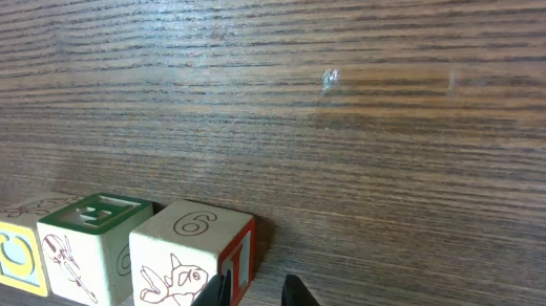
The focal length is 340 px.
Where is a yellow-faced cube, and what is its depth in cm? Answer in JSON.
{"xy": [11, 223], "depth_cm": 12.4}
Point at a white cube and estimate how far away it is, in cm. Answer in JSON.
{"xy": [192, 243], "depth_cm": 10.0}
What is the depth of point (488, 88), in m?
0.09
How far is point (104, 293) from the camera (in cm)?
11.6
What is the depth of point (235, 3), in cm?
10.1
